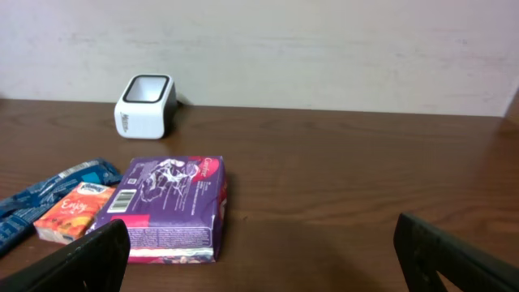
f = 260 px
The horizontal offset in the image from the tool tip to the orange packet at (62, 225) is 20.3 cm to the left.
The range from the camera to the orange packet at (62, 225) is 26.9 cm.
Ignoring sideways offset, the blue packet at (24, 207) is ahead of the fingertips along the gripper's pointing direction by 16.4 cm.
Horizontally, the blue packet at (24, 207) is offset from the gripper to the left.
